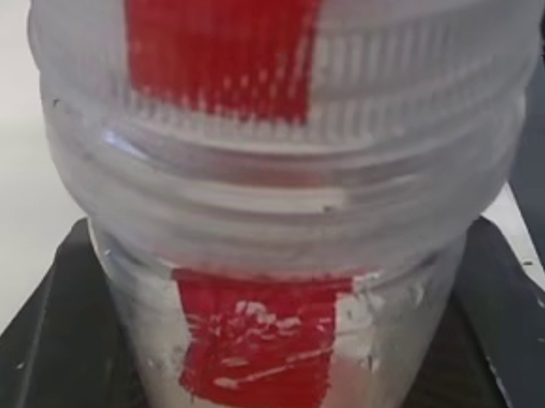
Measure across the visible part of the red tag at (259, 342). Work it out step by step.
Actual span ≈ 1.1 cm
Edges: (193, 339), (333, 346)
Span in the image = √((333 - 193)² + (346 - 339)²) = 140 px
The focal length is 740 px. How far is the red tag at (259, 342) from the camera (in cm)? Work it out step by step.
Distance = focal length · actual span / span in the image = 740 · 1.1 / 140 = 5.8 cm
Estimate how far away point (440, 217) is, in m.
0.057
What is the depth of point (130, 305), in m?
0.062
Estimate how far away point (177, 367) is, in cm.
6.1
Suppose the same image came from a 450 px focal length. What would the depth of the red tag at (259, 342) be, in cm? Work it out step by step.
Distance = focal length · actual span / span in the image = 450 · 1.1 / 140 = 3.5 cm
